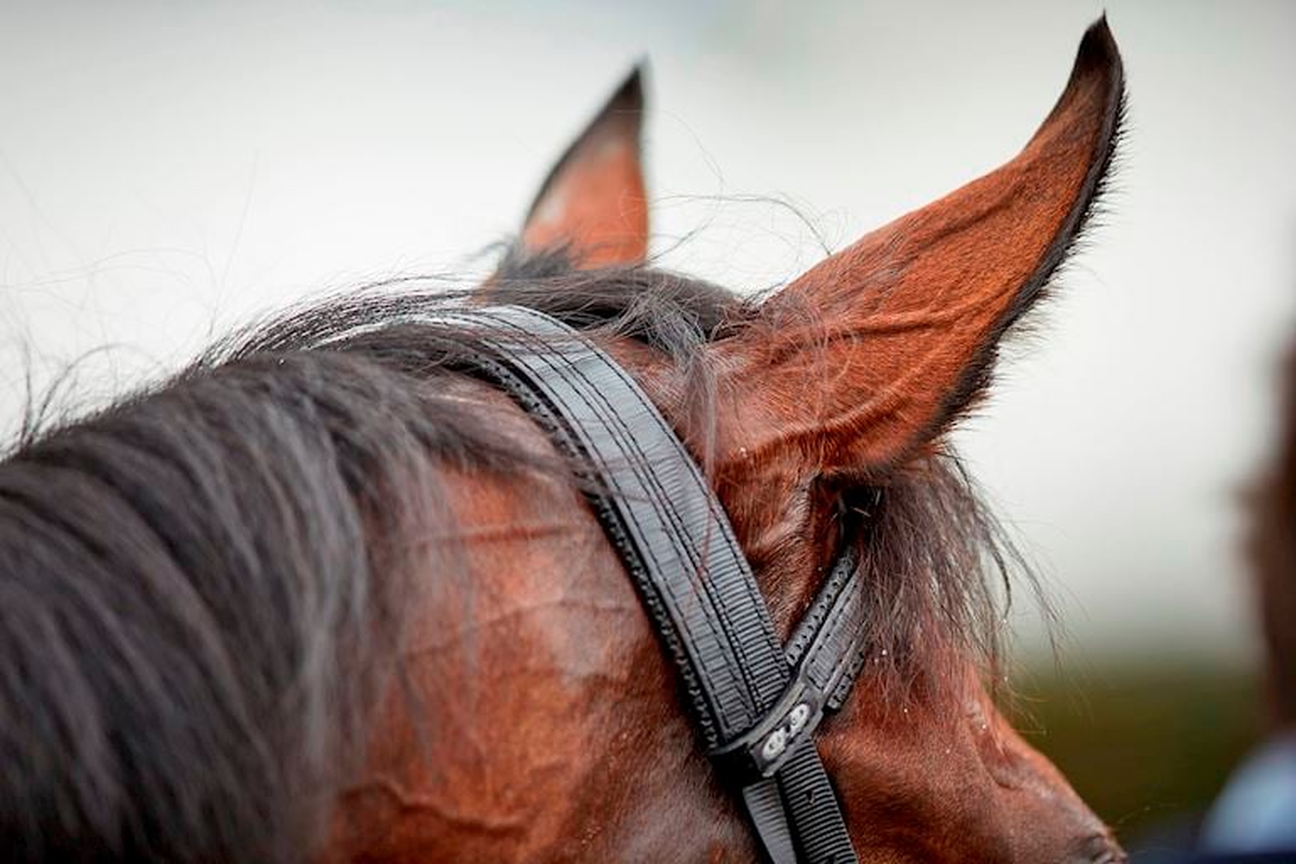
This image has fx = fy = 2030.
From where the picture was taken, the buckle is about 62 cm away.
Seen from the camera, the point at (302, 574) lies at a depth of 55 cm.
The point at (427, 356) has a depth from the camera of 64 cm.
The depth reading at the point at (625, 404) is 63 cm.
